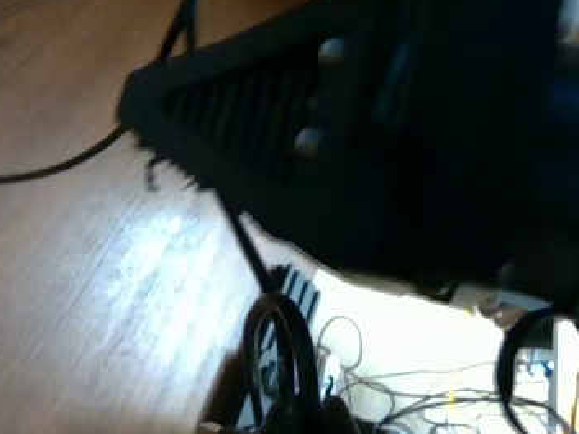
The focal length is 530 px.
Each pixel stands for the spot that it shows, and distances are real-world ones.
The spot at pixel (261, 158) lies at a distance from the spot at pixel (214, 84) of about 2.6cm.
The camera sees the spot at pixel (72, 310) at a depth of 40.1cm.
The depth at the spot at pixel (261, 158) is 12.5cm.
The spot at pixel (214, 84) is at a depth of 13.7cm.
